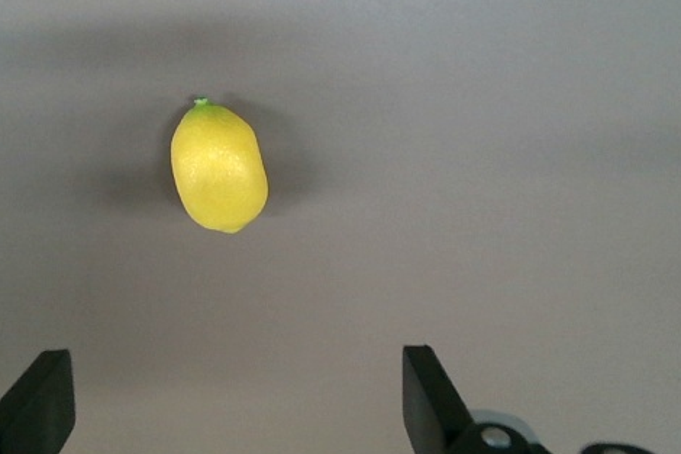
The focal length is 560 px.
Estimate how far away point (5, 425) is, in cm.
11.3
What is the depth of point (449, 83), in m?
0.394
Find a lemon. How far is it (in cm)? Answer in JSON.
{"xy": [216, 158], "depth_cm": 35.3}
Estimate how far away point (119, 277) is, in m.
0.437
